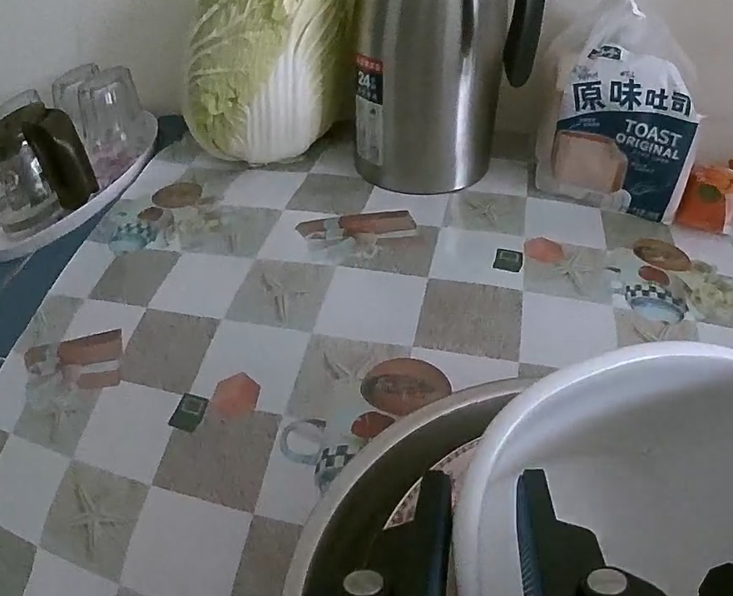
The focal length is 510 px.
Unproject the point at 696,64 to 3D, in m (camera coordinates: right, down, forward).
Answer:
(0.308, -0.246, 0.391)

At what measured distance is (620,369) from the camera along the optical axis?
10.5 centimetres

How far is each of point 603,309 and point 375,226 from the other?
187 mm

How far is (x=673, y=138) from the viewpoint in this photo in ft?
1.103

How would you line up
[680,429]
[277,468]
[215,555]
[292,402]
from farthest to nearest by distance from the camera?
1. [292,402]
2. [277,468]
3. [215,555]
4. [680,429]

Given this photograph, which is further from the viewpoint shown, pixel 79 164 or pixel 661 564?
pixel 79 164

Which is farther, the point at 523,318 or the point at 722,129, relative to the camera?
the point at 722,129

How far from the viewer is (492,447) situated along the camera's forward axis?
90 millimetres

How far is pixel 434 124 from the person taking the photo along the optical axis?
0.398 metres

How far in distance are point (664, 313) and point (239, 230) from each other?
340 mm

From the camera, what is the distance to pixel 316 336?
0.331m

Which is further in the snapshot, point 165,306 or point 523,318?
point 165,306

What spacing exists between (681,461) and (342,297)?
25.6 centimetres

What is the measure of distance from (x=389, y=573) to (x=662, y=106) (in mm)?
387

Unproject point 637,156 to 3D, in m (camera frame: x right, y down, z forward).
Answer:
(0.214, -0.122, 0.364)

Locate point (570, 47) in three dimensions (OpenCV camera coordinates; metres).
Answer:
(0.153, -0.209, 0.357)

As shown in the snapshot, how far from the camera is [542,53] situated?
0.438 metres

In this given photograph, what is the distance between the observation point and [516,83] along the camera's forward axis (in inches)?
13.05

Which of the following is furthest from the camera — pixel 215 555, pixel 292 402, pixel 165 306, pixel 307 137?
pixel 307 137

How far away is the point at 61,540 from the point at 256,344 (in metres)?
0.181

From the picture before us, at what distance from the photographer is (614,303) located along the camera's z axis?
13.17 inches

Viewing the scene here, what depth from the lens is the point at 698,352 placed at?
108 mm

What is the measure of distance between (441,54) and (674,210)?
241mm
